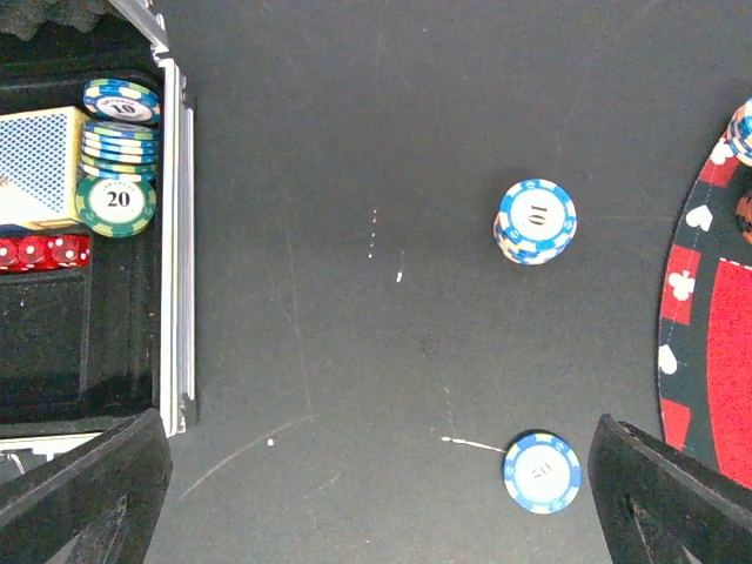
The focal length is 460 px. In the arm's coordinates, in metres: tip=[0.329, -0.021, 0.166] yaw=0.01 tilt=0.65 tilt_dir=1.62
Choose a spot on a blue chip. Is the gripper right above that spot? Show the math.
Blue chip: at (536, 210)
Spot straight below the gripper: (392, 405)
Error right in the image ≈ 0.077 m
Error up in the image ≈ 0.101 m
Image right, in the arm's axes = (cos(yaw), sin(yaw)) = (cos(0.01), sin(0.01)) = (1.000, 0.010)
Image up, in the arm's axes = (-sin(yaw), cos(yaw)) = (-0.010, 1.000)
Move = error right × image right + error up × image up = 0.077 × (1.000, 0.010) + 0.101 × (-0.010, 1.000) = (0.076, 0.102) m
Goal = tip + move = (0.329, -0.021) + (0.076, 0.102) = (0.405, 0.081) m
Length of the move = √(0.076² + 0.102²) = 0.127 m
Lined up (within 0.02 m)? 0.127 ≥ 0.02, so no
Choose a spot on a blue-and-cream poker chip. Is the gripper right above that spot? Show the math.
Blue-and-cream poker chip: at (542, 470)
Spot straight below the gripper: (392, 405)
Error right in the image ≈ 0.078 m
Error up in the image ≈ -0.033 m
Image right, in the arm's axes = (cos(yaw), sin(yaw)) = (cos(0.01), sin(0.01)) = (1.000, 0.010)
Image up, in the arm's axes = (-sin(yaw), cos(yaw)) = (-0.010, 1.000)
Move = error right × image right + error up × image up = 0.078 × (1.000, 0.010) + (-0.033) × (-0.010, 1.000) = (0.078, -0.032) m
Goal = tip + move = (0.329, -0.021) + (0.078, -0.032) = (0.407, -0.053) m
Length of the move = √(0.078² + (-0.032)²) = 0.084 m
Lined up (within 0.02 m)? 0.084 ≥ 0.02, so no
